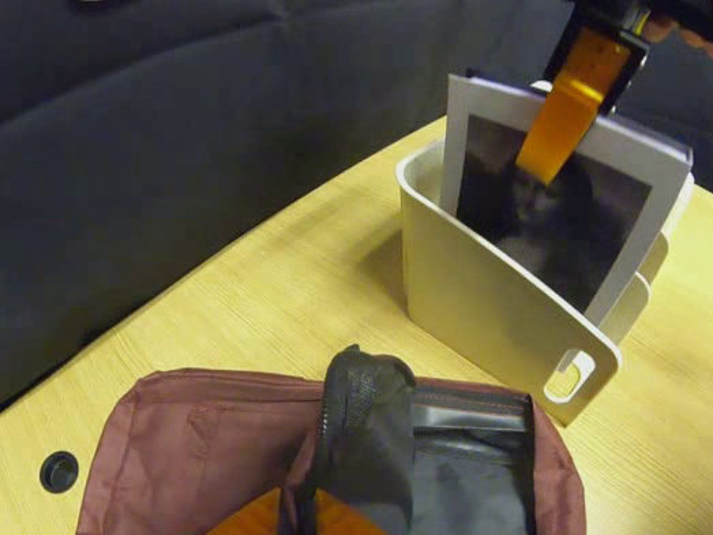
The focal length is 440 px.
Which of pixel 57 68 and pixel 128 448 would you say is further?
pixel 128 448

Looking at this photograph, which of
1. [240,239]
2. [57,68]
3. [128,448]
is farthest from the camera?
[240,239]

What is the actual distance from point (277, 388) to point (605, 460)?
32.1 centimetres

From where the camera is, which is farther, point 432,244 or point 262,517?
point 432,244

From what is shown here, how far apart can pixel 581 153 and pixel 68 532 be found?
0.566 m

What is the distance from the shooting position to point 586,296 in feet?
1.005

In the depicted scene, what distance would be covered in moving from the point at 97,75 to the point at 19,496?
0.484 metres

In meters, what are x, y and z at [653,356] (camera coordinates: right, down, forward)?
(0.346, 0.097, 0.406)

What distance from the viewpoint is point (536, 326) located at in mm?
326

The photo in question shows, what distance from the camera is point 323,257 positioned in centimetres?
55.3

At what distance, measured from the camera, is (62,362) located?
43.7 cm

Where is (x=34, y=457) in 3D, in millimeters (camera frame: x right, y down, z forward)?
(-352, 232, 340)

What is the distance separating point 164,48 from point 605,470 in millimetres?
566

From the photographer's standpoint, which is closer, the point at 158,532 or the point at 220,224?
the point at 158,532

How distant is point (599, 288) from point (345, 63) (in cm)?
38.5

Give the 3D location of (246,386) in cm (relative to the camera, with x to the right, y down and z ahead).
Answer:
(-8.7, 10.8, 32.7)

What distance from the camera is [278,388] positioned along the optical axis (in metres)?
0.329

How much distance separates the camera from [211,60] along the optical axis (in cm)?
33.4

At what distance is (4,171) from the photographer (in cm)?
24.6

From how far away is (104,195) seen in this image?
0.341 metres

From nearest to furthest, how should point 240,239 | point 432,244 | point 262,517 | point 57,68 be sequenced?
point 262,517
point 57,68
point 432,244
point 240,239

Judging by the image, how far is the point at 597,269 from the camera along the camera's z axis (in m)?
0.287

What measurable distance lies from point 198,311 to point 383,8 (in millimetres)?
481
